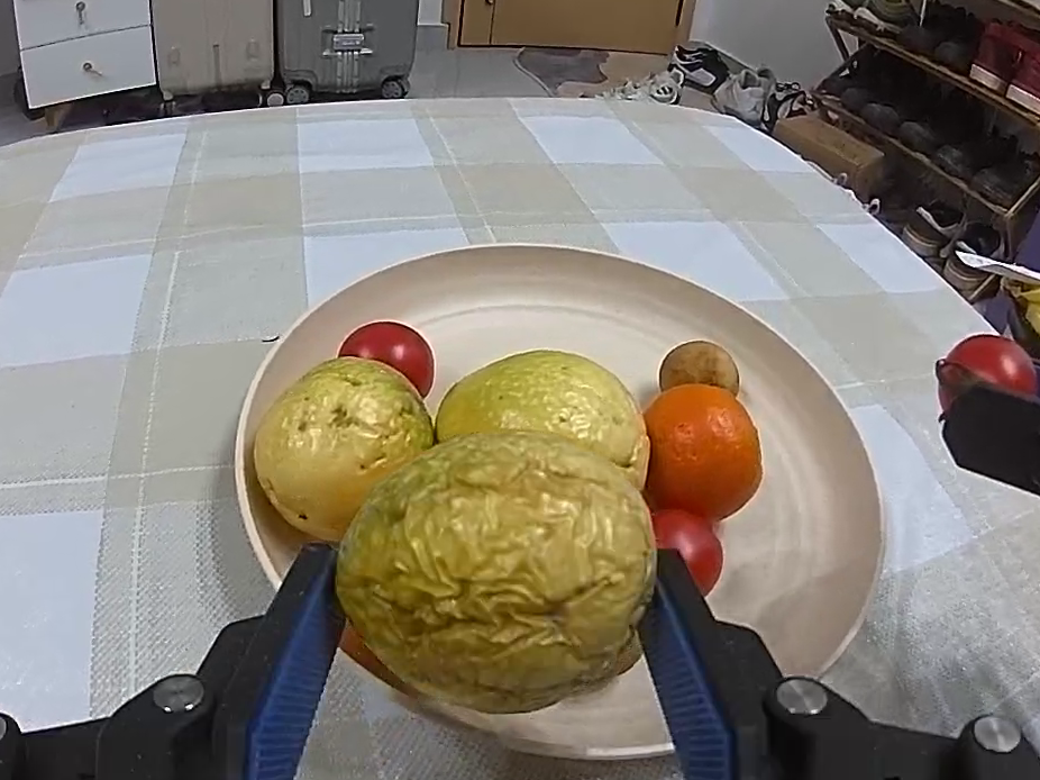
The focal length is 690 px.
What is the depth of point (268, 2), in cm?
158.5
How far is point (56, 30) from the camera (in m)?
1.449
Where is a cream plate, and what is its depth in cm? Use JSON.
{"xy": [823, 464], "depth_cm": 24.2}
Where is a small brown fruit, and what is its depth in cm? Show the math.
Location: (700, 365)
Endpoints: (660, 364), (737, 369)
Apparent size = √((737 − 660)² + (369 − 364)²) = 77 px
True size ≈ 3.0 cm
Distance = focal length × true size ÷ apparent size = 690 × 3.0 ÷ 77 = 26.9 cm
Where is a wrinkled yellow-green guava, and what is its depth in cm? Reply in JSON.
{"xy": [498, 577], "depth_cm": 10.1}
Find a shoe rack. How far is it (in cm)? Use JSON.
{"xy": [969, 15], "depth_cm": 126.0}
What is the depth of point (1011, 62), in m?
1.156
